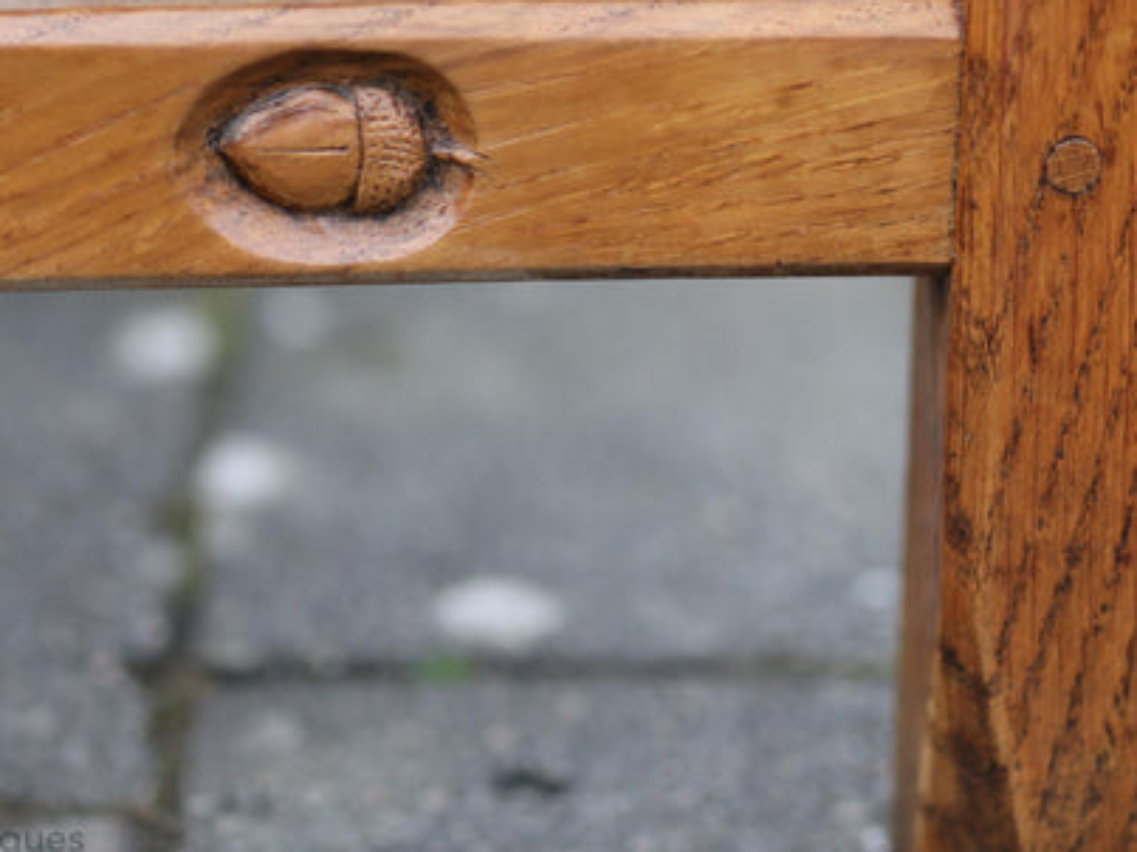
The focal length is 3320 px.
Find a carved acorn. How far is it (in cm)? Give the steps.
Location: (337, 148)
Edge pixels: (218, 145), (475, 156)
Span in the image = sqrt((475 - 218)**2 + (156 - 145)**2) = 257 px
True span ~ 3.2 cm
Depth = focal length * true span / span in the image = 3320 * 3.2 / 257 = 41.3 cm
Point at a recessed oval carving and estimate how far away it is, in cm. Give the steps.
Location: (331, 159)
Edge pixels: (181, 162), (481, 156)
Span in the image = sqrt((481 - 181)**2 + (162 - 156)**2) = 300 px
True span ~ 3.8 cm
Depth = focal length * true span / span in the image = 3320 * 3.8 / 300 = 42.1 cm
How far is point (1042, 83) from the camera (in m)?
0.41
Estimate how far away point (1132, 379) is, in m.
0.42
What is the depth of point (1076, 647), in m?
0.43
